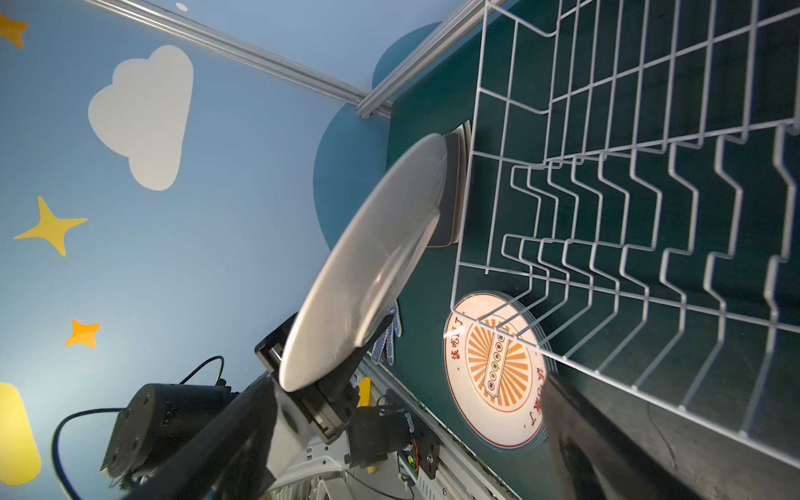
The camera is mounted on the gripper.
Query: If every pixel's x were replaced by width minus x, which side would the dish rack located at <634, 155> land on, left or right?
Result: Left.
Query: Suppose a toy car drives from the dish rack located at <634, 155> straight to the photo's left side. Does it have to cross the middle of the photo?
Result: Yes.
